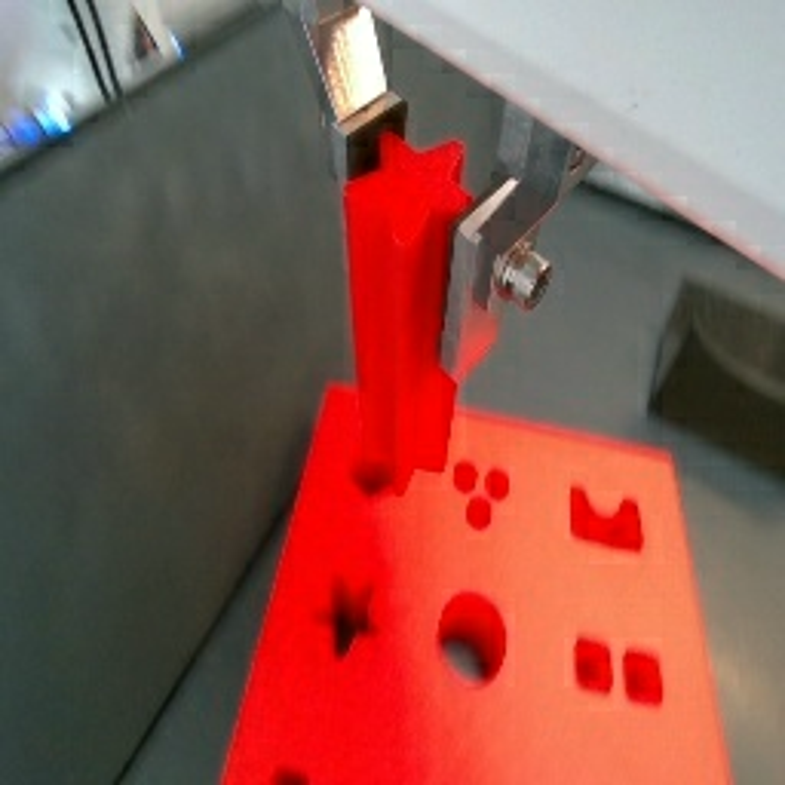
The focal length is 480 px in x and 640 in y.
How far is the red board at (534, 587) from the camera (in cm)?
26.6
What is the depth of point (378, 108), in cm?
12.4
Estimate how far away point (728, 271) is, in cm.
48.6
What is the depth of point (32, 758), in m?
0.227
